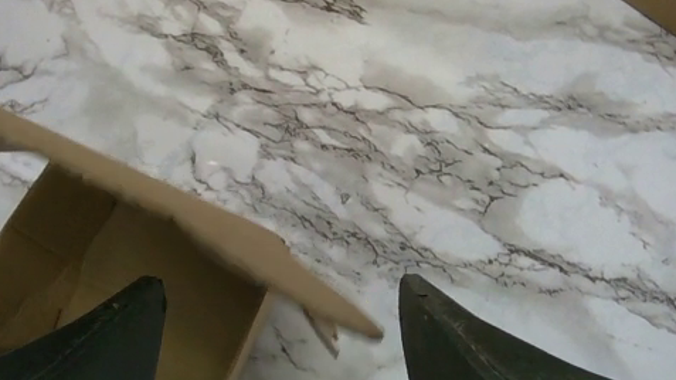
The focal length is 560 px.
### To drag the box at (97,226) toward the centre of the photo, which way should it be pulled, left or right?
right

### Is the box at (97,226) more or less of a hazard to an arm working on the right side of the view than to one on the left?
less

